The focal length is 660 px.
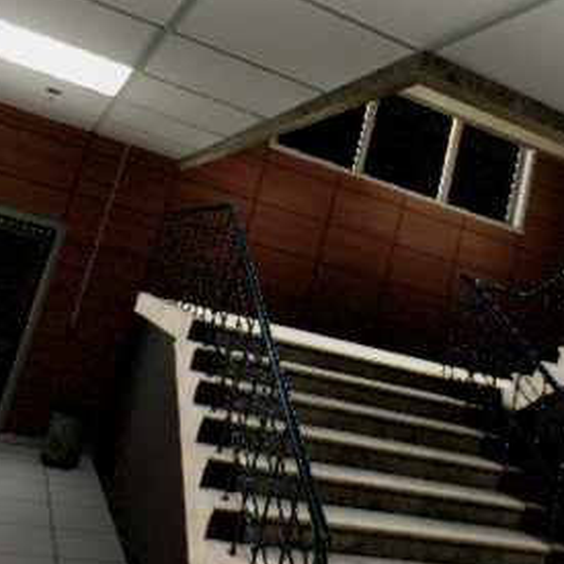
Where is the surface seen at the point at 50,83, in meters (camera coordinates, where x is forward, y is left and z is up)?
(5.31, 1.90, 1.68)

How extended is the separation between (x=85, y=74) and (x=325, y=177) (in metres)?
3.96

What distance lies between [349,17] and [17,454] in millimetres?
5723

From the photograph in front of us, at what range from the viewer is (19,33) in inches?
164

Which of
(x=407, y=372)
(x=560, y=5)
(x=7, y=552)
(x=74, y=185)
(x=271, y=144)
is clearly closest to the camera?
(x=560, y=5)

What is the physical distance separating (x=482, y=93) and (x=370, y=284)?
5.61 metres

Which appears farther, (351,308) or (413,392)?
(351,308)

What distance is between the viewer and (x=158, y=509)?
5.11 metres

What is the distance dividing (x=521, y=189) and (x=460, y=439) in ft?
16.7

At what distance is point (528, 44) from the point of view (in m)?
2.51

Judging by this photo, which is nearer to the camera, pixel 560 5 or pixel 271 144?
pixel 560 5

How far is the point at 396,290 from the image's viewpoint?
28.4ft

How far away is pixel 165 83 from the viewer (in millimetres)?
4440

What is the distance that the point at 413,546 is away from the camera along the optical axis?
4.39 meters

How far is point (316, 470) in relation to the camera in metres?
4.50

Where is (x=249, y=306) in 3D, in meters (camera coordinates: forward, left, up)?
(7.94, 0.37, -0.22)

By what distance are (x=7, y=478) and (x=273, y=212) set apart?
12.7 ft

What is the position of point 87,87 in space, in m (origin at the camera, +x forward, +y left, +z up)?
(5.13, 1.55, 1.59)

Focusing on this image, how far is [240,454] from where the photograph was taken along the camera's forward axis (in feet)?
14.5

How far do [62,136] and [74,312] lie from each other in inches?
74.4

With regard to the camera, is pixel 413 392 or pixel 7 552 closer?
pixel 7 552

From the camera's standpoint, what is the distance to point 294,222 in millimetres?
8064

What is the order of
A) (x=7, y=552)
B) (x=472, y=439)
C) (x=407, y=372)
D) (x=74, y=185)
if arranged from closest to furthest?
(x=7, y=552)
(x=472, y=439)
(x=407, y=372)
(x=74, y=185)
